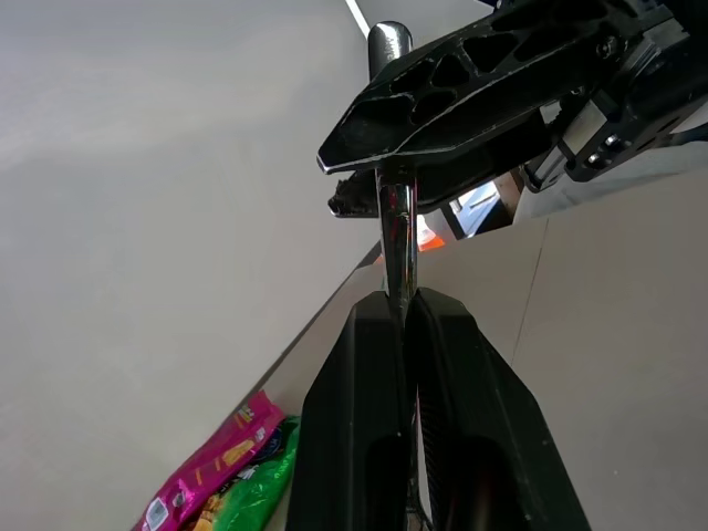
more distant: point (428, 191) or point (407, 193) - Point (428, 191)
viewer distance to point (386, 367) - 6.7cm
point (612, 101) depth (from camera) - 10.3cm
estimated 3D distance, point (428, 191) to point (430, 53) - 4.3cm
3D dist point (462, 49) to point (386, 367) - 7.0cm
camera depth of point (682, 47) - 9.3cm
spatial distance point (682, 47) to point (407, 193) - 6.8cm
